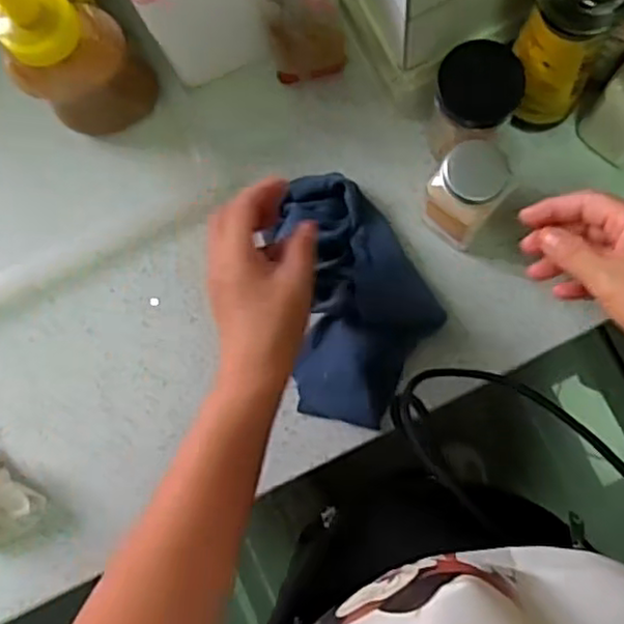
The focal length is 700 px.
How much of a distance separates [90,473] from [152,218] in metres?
0.212

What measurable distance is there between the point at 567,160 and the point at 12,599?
565 mm

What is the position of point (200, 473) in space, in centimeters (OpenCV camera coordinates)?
(-6.0, 8.7, 38.6)

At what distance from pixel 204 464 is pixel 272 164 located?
0.295 m

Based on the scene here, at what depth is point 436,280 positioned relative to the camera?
22.09 inches

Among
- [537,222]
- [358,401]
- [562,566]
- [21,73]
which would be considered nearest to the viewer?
[562,566]

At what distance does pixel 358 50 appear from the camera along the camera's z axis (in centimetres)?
56.3

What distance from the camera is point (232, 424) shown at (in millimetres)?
399

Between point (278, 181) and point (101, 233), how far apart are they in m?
0.202

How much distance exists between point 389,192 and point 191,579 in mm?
338

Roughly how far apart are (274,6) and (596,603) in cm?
43.4

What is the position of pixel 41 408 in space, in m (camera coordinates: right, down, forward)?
(-0.219, 0.078, 0.587)

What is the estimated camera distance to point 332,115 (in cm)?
58.1

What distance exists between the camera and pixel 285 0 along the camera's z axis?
20.02 inches

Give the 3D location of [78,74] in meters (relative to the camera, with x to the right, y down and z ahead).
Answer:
(-0.164, -0.168, 0.500)

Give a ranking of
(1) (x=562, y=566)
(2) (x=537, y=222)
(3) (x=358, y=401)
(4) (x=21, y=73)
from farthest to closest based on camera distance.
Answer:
(3) (x=358, y=401) → (4) (x=21, y=73) → (2) (x=537, y=222) → (1) (x=562, y=566)

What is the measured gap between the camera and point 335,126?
1.912 feet

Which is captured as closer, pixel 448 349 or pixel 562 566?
pixel 562 566

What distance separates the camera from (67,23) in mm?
471

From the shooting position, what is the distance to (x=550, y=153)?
565 mm

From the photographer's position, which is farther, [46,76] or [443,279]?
[443,279]

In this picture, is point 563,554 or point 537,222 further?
point 537,222

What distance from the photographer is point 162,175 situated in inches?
23.50
